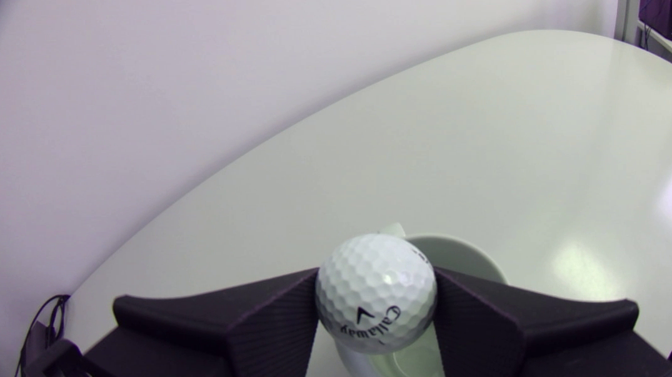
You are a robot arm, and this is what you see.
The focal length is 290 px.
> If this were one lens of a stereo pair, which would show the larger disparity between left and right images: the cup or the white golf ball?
the white golf ball
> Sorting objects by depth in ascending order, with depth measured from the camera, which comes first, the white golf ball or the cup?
the white golf ball
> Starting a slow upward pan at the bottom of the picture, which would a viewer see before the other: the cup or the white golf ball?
the cup
